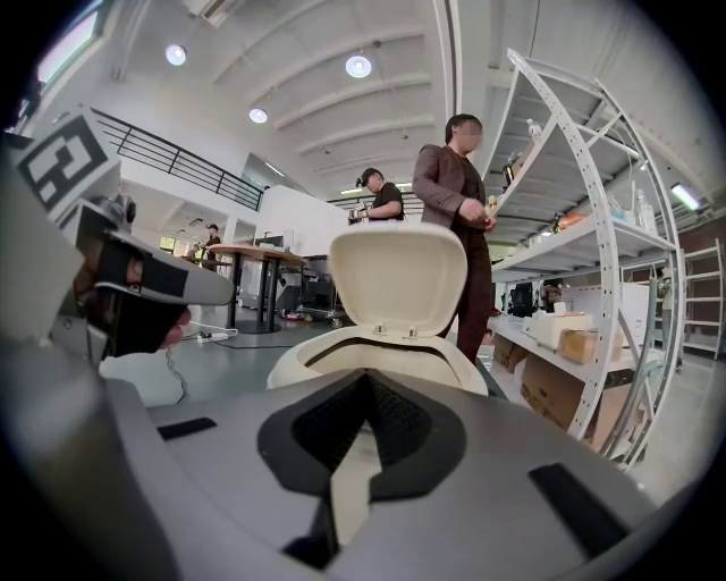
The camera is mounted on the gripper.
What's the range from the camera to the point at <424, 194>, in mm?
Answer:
716
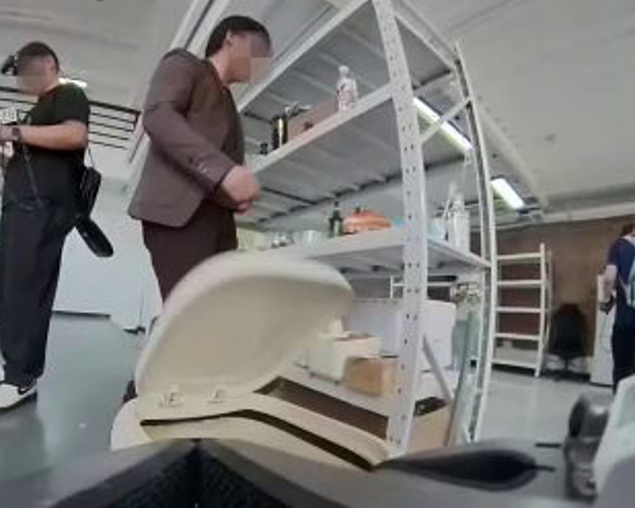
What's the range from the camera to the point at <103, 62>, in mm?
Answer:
4514
